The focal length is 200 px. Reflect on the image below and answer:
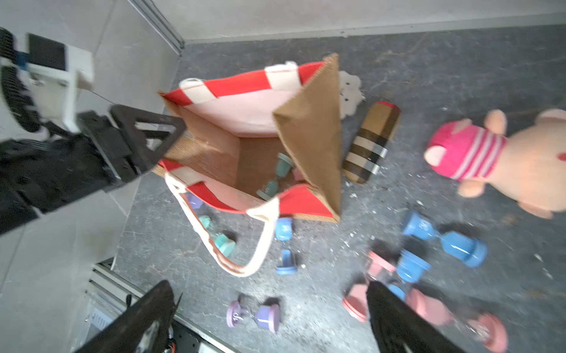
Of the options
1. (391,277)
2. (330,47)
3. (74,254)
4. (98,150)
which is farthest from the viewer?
(74,254)

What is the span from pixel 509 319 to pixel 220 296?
1.659 ft

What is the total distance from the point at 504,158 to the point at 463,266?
0.561ft

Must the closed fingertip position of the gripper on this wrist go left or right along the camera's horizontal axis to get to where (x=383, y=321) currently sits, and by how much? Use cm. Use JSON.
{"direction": "right", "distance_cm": 4.4}

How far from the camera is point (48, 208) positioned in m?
0.17

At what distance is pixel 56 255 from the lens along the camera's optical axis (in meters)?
0.52

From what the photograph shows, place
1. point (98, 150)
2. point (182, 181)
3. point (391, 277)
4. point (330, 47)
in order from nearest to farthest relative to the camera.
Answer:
1. point (98, 150)
2. point (182, 181)
3. point (391, 277)
4. point (330, 47)

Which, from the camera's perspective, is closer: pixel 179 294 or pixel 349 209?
pixel 349 209

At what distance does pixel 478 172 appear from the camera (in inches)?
11.77

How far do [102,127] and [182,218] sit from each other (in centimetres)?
38.4

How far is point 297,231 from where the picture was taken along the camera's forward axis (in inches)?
16.76

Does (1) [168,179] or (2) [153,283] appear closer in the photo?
(1) [168,179]

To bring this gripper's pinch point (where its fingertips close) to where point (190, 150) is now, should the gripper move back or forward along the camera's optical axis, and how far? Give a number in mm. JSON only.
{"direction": "forward", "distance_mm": 203}

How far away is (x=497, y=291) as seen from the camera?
0.31m

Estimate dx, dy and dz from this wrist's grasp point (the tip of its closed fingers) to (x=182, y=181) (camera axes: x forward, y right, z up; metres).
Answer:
(0.147, -0.112, 0.045)

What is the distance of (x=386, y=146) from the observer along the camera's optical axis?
0.37 meters

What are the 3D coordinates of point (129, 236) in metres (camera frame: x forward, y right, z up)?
(0.578, -0.422, -0.164)

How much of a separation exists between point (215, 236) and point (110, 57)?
1.781ft

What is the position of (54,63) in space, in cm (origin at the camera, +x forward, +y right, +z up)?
(18.1, -20.1, 9.8)

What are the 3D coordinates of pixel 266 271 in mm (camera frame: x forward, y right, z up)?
(430, -16, -191)

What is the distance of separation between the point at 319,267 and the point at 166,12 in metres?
0.79

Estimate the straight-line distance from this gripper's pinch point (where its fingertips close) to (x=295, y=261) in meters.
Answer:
0.34

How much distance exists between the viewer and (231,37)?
0.60m

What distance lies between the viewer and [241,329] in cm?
42.4

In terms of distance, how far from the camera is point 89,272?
0.59m

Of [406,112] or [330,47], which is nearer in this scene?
[406,112]

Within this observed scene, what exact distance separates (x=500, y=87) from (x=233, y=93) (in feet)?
1.56
